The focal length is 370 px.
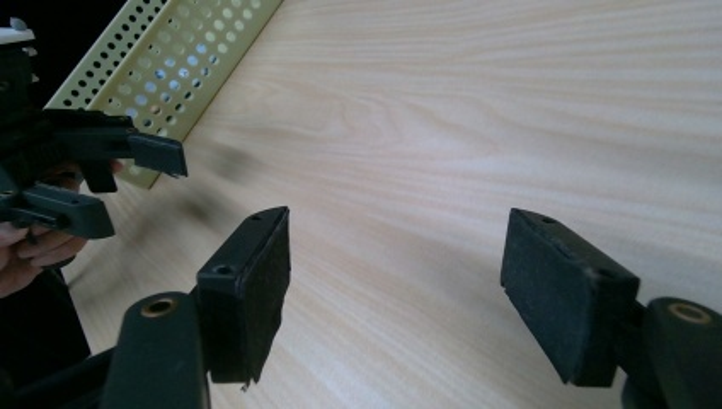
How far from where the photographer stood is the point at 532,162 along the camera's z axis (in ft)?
0.523

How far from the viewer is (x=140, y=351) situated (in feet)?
0.177

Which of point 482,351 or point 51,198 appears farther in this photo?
point 51,198

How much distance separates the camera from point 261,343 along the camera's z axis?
0.076 meters

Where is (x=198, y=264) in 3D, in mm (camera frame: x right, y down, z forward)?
(-117, 44, 266)

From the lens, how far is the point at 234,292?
0.065 meters

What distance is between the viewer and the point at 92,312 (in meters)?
0.325

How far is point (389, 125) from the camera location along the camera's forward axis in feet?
0.721

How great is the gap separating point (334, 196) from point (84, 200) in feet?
0.422

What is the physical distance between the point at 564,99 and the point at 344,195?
11.9 centimetres

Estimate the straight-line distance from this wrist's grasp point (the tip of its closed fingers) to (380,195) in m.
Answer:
0.088

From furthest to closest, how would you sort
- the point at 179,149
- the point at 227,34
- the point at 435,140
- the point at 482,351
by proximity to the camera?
the point at 227,34 > the point at 179,149 > the point at 435,140 > the point at 482,351

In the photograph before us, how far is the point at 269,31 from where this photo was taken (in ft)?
1.274

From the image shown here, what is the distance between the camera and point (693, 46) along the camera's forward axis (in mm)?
143

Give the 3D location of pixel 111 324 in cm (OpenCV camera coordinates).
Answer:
(-20.1, 9.7, 29.6)

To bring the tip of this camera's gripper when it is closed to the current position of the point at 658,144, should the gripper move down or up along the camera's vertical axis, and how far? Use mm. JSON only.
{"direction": "up", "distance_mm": 29}

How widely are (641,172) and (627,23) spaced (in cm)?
7.7

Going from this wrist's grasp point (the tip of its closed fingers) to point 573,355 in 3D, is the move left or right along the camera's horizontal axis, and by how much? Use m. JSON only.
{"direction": "right", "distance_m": 0.032}

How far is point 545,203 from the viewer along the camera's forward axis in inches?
5.83

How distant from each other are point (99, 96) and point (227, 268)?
0.334 metres

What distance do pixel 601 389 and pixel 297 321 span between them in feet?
0.448

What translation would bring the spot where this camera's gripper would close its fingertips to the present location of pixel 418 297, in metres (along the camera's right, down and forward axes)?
(0.016, 0.034, 0.048)

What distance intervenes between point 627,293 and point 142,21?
594mm

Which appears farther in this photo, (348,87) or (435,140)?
(348,87)

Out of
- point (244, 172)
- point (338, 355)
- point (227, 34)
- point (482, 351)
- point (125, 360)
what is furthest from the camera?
point (227, 34)

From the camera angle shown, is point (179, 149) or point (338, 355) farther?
point (179, 149)

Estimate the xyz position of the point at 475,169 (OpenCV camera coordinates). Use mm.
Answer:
(54, -16, 173)
